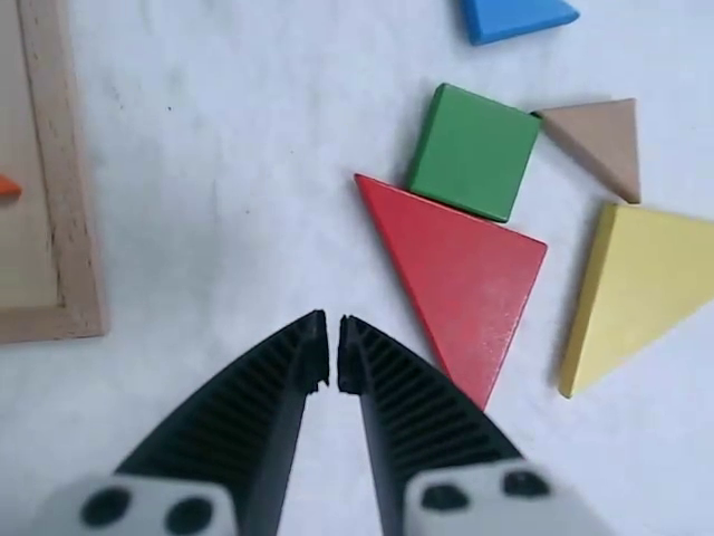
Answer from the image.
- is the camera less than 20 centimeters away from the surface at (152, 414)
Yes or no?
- Yes.
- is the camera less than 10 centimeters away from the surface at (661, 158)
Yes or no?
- No.
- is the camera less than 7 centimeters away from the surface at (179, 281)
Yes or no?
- No.
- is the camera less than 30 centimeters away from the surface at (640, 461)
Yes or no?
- Yes.
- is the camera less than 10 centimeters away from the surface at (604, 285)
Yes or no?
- No.
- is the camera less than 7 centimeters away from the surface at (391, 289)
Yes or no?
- No.
